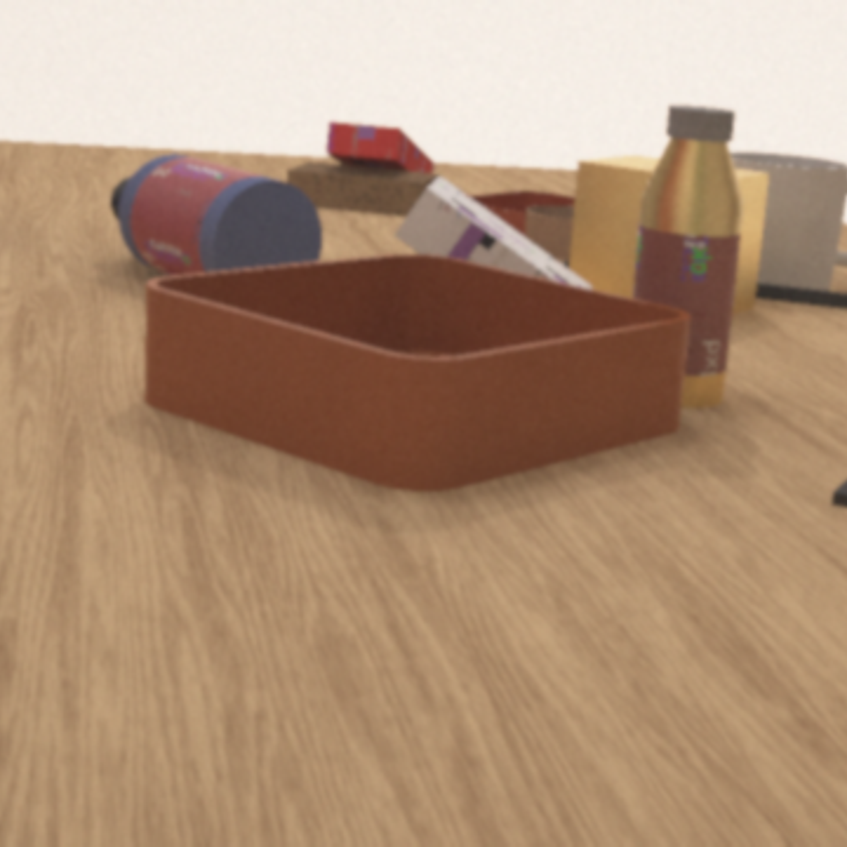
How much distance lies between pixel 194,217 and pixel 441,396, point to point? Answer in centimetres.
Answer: 34.2
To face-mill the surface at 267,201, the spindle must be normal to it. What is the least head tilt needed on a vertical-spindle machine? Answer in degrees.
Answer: 90
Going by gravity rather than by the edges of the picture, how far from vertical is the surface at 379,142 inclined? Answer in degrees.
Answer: 15
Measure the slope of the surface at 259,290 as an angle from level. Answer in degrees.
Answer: 90
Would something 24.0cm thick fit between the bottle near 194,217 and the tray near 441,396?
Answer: No
